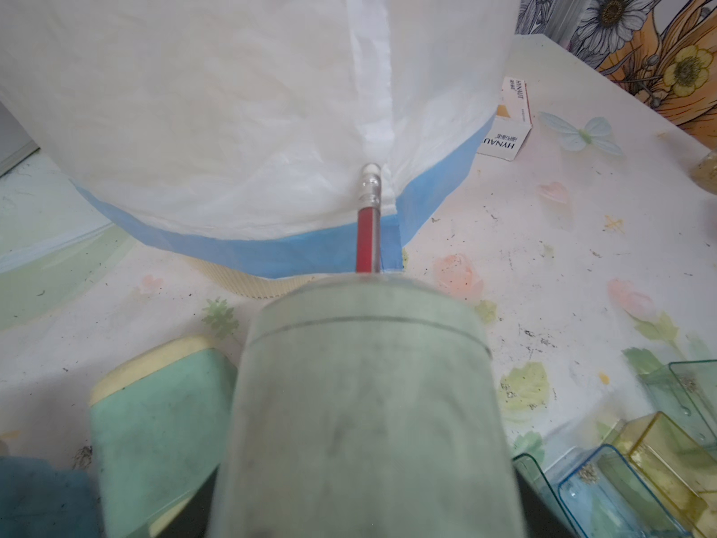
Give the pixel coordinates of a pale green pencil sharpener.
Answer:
(365,396)

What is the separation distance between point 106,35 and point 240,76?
0.113 feet

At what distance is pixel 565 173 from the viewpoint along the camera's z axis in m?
0.359

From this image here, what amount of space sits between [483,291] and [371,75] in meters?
0.222

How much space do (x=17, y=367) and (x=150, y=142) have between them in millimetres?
219

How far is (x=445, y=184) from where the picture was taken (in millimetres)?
157

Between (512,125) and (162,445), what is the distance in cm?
39.1

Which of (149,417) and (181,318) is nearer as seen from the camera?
(149,417)

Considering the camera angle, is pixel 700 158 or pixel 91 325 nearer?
pixel 91 325

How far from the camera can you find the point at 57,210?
283mm

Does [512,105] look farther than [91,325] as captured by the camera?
Yes

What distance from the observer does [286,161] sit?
103mm

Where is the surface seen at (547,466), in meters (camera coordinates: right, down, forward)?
(0.124, 0.121, 0.197)

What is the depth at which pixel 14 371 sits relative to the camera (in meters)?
0.212

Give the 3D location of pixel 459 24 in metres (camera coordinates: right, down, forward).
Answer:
(0.041, -0.092, 0.118)

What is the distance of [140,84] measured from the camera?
8.9 centimetres

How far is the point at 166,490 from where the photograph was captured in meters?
0.119

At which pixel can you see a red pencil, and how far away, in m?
(369, 233), 0.092 m

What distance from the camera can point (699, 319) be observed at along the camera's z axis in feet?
0.860
